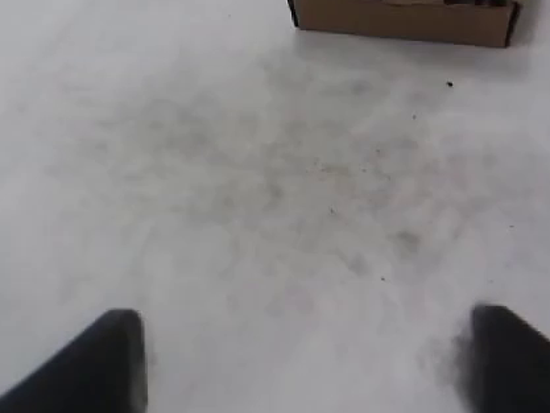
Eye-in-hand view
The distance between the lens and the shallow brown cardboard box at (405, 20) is 424 mm.
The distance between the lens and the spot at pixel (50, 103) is 470 mm.
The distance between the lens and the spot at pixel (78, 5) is 515 mm.
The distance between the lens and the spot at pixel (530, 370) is 93 mm.
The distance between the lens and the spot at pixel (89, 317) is 384 mm.
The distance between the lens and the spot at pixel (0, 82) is 489 mm.
